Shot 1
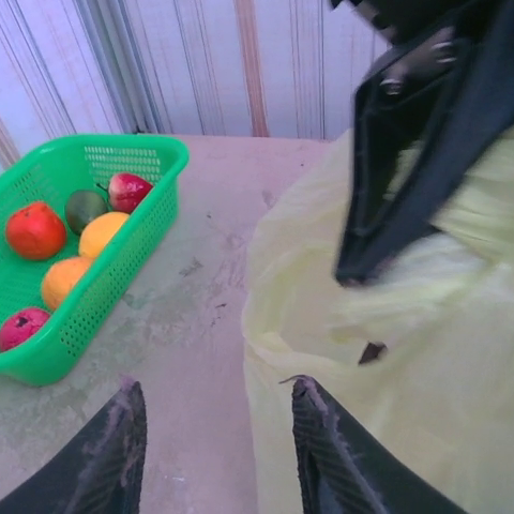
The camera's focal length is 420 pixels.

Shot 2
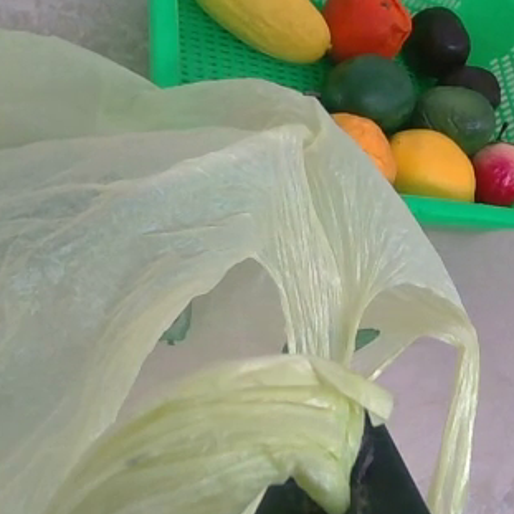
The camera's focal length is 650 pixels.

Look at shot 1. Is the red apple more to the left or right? left
